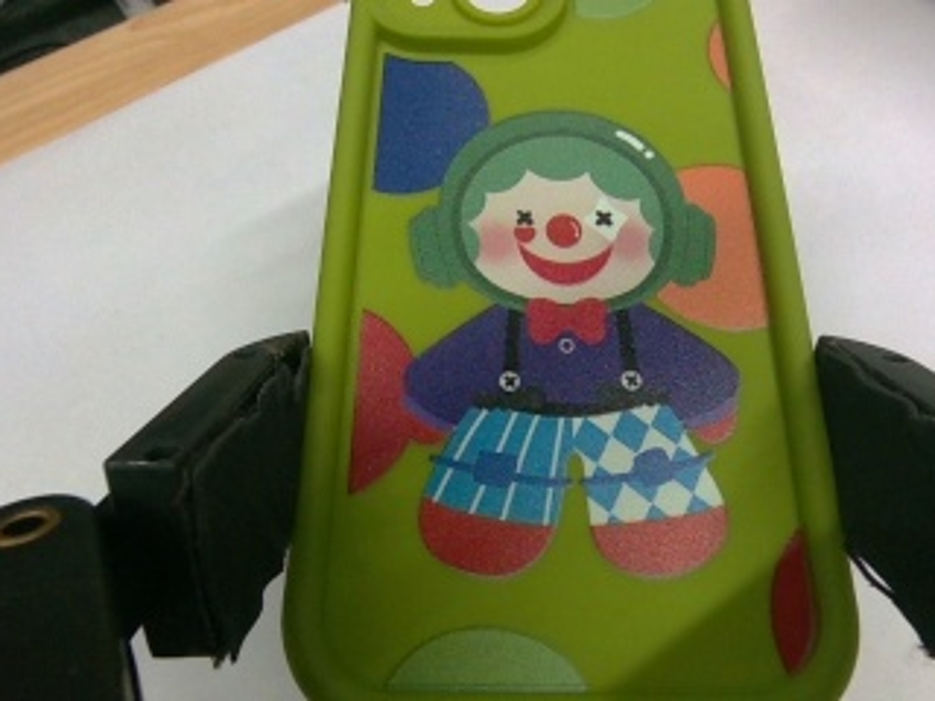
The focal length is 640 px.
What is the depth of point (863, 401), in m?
0.075
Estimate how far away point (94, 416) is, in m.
0.182
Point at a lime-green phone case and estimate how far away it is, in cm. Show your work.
Position in the image: (565, 533)
Endpoints: (314, 350), (810, 350)
Apparent span = 810 - 314 = 496 px
Real span ≈ 6.8 cm
Distance from the camera = focal length × real span / apparent span = 640 × 6.8 / 496 = 8.8 cm
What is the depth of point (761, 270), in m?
0.092
